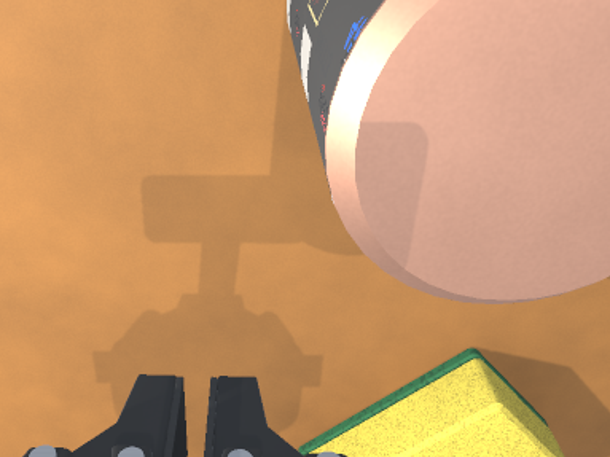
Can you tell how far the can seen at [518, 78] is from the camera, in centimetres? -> Approx. 8.8 cm.
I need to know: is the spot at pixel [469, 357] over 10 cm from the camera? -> Yes.
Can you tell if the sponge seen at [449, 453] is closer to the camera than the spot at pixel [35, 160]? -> No.
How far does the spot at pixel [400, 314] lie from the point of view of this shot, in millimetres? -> Approx. 268 mm.
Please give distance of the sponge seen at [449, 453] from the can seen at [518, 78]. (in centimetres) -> Approx. 21.3 cm.
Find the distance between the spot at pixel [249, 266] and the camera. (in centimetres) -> Approx. 24.9 cm.
